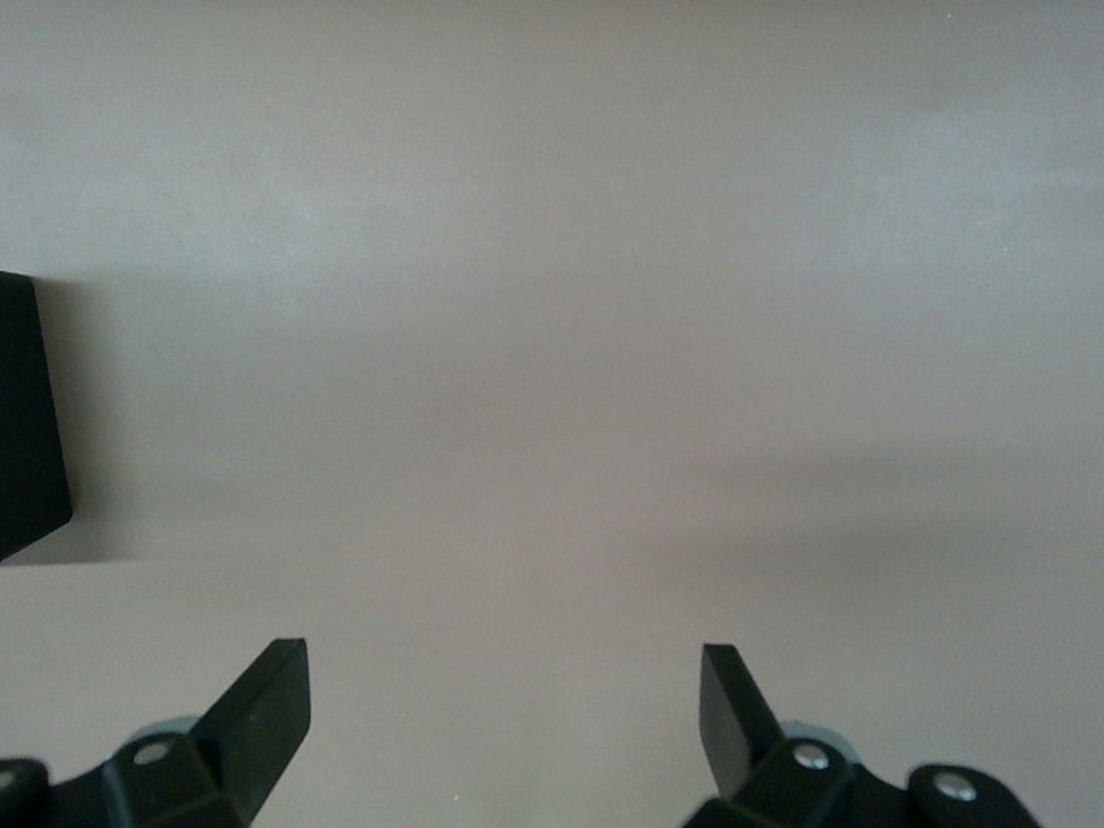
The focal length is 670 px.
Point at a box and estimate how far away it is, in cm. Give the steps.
Pixel: (26, 433)
Endpoints: (36, 302), (36, 542)
Size in the image = 542 − 302 = 240 px
True size ≈ 20.5 cm
Depth = focal length × true size / size in the image = 670 × 20.5 / 240 = 57.2 cm
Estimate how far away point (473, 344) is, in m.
0.577
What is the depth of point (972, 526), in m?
0.599
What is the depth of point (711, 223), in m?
0.560
